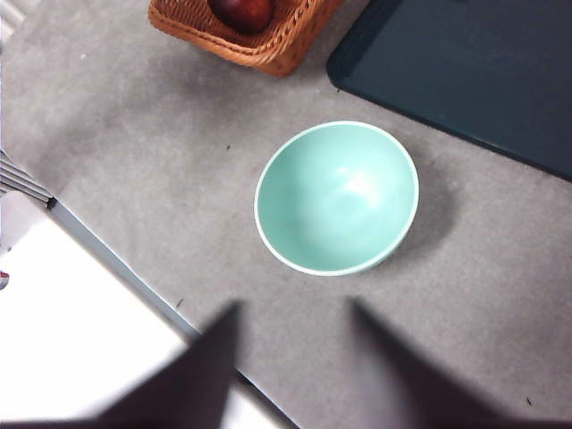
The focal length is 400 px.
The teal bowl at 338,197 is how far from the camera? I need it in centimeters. 34.4 cm from the camera.
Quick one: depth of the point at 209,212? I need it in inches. The camera is 15.3 in from the point at 209,212.
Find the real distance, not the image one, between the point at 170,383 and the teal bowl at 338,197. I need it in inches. Approximately 10.9 in.
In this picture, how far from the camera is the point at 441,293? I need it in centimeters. Looks like 29.3 cm.
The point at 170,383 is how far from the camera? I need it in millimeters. Depth: 77 mm.
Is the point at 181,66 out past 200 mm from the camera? Yes
